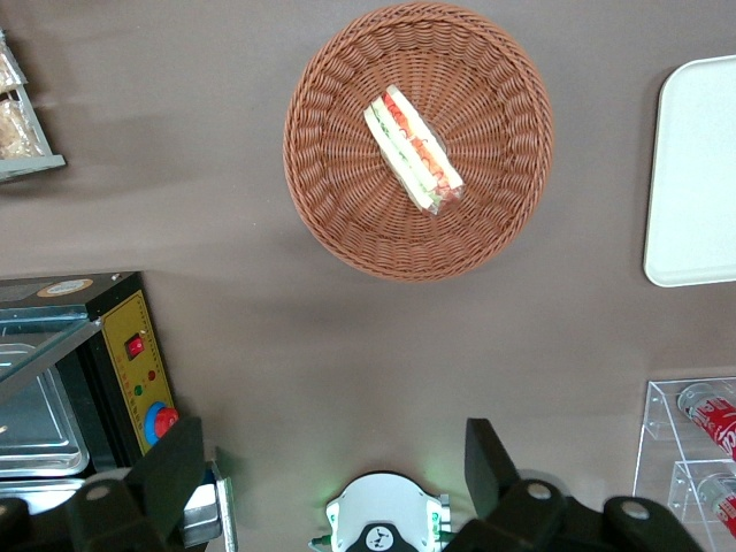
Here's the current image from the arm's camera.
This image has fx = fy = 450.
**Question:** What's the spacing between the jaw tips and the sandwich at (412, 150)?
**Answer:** 34.7 cm

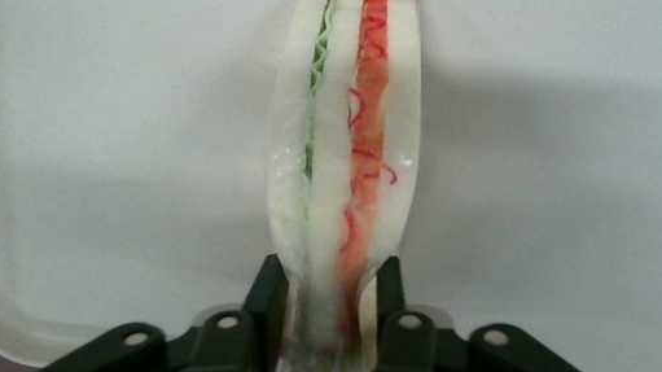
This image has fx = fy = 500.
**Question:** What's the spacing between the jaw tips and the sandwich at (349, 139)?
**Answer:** 4.9 cm

